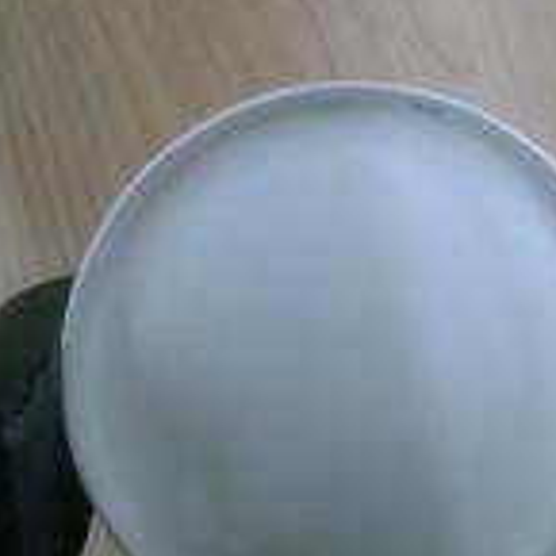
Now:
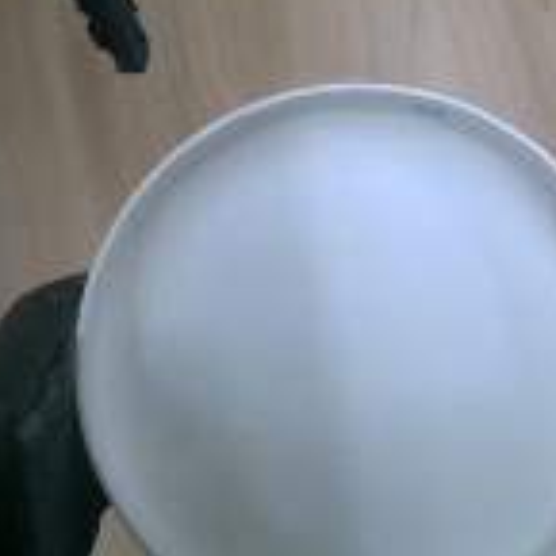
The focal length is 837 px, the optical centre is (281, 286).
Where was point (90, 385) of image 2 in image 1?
moved
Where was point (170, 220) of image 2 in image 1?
moved
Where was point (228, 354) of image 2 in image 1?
moved
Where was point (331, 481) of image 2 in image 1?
moved
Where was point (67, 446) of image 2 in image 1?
on the gripper
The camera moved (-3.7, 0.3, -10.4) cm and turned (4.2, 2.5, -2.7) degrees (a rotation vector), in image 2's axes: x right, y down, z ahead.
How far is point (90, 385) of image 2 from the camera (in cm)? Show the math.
Match in image 1: it moved, so can't triangulate
Depth by eye ≈ 8.2 cm
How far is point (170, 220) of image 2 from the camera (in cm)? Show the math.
Match in image 1: it moved, so can't triangulate
Depth by eye ≈ 8.5 cm
